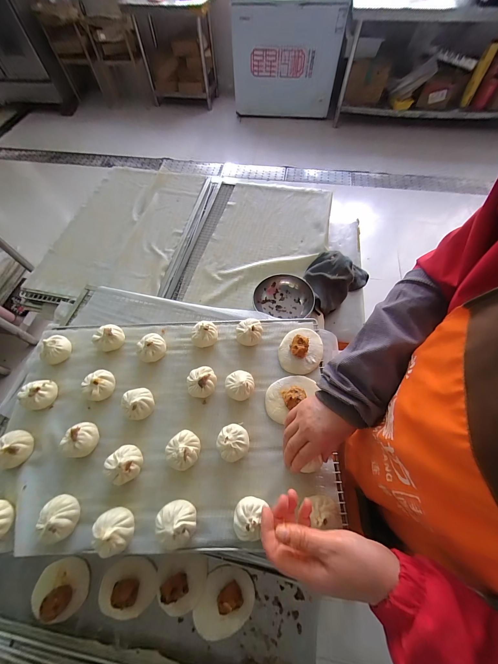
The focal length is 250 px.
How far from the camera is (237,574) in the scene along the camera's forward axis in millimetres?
457

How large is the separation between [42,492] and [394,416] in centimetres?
54.8

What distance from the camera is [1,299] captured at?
1.498 meters

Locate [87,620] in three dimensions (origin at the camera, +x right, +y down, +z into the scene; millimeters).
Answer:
(-289, 516, 446)

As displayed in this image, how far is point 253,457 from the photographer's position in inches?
16.96

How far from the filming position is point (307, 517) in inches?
12.41

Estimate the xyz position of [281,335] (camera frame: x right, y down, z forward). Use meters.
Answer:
(0.069, 0.007, 0.534)

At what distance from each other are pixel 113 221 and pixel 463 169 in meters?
2.662

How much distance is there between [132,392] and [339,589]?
39.2 centimetres

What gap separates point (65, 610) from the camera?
43.6 centimetres

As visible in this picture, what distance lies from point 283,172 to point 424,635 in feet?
8.724

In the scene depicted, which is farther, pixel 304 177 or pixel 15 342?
pixel 304 177

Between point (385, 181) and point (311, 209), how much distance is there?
179.2 cm

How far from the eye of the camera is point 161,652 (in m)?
0.414

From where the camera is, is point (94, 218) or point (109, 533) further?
point (94, 218)

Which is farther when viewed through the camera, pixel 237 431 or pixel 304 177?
pixel 304 177

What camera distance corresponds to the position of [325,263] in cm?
68.5

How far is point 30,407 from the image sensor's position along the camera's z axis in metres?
0.456

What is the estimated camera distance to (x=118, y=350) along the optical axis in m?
0.525

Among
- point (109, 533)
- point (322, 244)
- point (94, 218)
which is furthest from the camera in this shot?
point (94, 218)

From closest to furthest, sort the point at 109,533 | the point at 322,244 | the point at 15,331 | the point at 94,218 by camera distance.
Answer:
the point at 109,533, the point at 322,244, the point at 94,218, the point at 15,331

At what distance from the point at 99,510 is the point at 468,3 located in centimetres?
300.4

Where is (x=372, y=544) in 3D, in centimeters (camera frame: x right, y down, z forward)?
(12.4, 21.4, 25.0)
